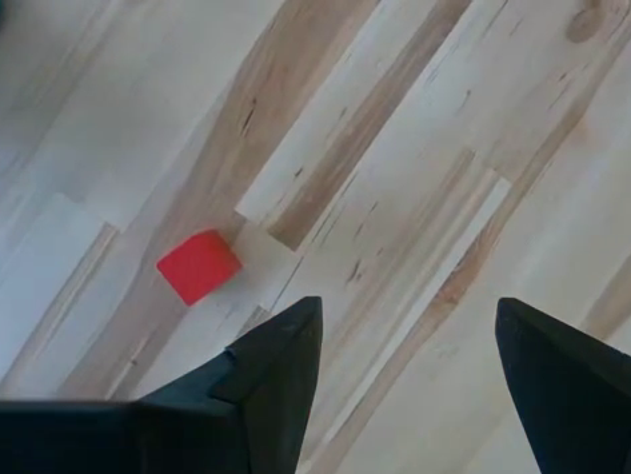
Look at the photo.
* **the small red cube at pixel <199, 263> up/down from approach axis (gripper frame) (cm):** 3.2 down
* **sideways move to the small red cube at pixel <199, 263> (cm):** 10.4 to the left
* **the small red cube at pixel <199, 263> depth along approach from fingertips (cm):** 11.3
